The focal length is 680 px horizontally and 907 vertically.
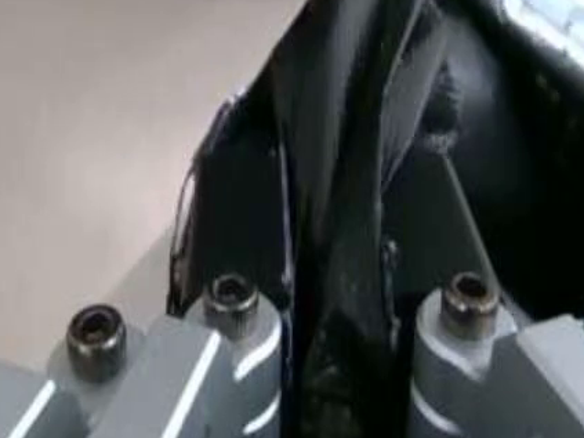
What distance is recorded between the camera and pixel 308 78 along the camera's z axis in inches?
4.73

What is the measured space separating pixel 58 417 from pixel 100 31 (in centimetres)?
28.7

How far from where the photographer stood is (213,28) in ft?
1.269

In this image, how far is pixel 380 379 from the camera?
102mm

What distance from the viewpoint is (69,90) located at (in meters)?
0.354

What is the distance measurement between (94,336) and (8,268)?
0.325 meters

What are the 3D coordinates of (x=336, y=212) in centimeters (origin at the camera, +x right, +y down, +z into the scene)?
(0.7, -0.1, 10.9)

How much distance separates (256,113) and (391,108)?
2.9cm

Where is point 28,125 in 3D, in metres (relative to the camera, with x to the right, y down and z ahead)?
(-0.143, -0.037, 0.349)

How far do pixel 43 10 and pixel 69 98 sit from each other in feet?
0.145

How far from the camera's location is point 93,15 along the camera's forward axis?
1.115 feet

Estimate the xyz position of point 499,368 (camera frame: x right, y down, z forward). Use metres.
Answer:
(0.026, 0.014, 0.089)

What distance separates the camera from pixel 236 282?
9.9cm

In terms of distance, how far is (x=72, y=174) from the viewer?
0.381 m

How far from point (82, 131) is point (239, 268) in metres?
0.292

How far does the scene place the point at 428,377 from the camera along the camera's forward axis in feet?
0.313

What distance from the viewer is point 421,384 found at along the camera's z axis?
0.097m

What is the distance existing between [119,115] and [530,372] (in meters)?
0.329
